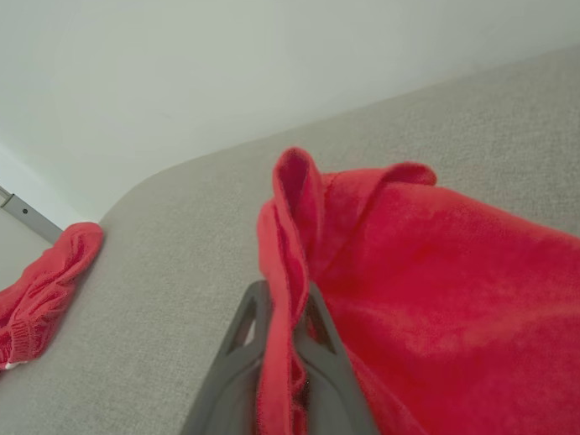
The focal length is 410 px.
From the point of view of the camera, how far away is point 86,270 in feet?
1.61

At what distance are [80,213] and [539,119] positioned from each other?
3.273 ft

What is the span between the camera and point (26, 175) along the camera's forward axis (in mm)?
952

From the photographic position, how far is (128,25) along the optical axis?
582 mm

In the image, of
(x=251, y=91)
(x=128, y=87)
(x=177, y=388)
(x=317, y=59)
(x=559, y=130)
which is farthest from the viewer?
(x=128, y=87)

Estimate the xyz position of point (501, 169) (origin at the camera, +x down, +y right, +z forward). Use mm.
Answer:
(-23, 102, 201)

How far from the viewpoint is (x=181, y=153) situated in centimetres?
71.3

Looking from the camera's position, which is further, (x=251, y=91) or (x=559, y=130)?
(x=251, y=91)

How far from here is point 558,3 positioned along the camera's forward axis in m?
0.38

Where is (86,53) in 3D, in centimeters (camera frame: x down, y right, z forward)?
(-23.9, -29.8, 64.5)

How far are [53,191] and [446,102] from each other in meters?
0.94

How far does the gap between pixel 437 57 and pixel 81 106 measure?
579 millimetres

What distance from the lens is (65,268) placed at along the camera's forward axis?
45.2 centimetres

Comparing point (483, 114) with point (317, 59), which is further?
point (317, 59)

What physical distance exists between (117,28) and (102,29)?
0.03 metres

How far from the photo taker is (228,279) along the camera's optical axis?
274 millimetres

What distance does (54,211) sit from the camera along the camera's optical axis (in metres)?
1.02

